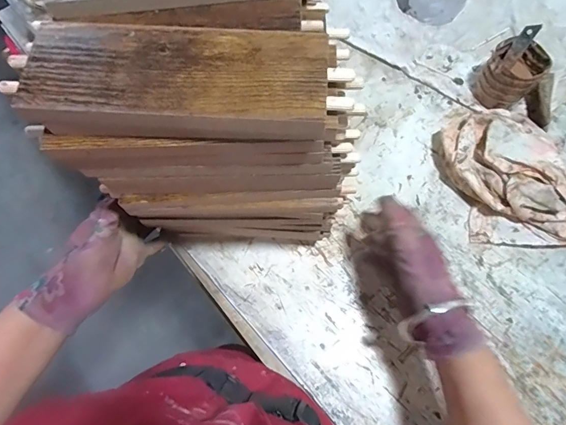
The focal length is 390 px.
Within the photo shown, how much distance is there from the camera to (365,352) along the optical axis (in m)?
0.441

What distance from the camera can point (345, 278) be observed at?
0.469m

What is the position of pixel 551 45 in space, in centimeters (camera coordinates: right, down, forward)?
(37.8, -23.6, 54.4)

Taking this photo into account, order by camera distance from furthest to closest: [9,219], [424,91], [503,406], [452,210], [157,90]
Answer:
[9,219], [424,91], [452,210], [503,406], [157,90]

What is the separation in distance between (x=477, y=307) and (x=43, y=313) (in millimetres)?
451

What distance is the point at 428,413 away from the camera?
41.8cm

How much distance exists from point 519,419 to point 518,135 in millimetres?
353

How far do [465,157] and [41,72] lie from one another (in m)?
0.435

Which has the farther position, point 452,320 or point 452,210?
point 452,210

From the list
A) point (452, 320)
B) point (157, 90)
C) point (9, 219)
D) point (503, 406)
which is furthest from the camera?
point (9, 219)

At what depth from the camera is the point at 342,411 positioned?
421 mm

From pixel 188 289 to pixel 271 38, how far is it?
3.890 ft

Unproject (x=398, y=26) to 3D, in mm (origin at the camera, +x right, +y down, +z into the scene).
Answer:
(176, -283, 589)

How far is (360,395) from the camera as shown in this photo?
426 millimetres

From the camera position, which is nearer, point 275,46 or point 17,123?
point 275,46

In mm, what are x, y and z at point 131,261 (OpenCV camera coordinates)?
(-164, 53, 426)

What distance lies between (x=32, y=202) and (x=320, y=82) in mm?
1739

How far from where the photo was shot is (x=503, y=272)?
1.539 feet

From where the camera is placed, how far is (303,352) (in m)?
0.442

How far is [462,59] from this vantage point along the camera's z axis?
566 millimetres

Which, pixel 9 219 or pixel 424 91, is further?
pixel 9 219

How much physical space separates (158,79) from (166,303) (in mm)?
1188

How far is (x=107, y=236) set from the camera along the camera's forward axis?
0.371m
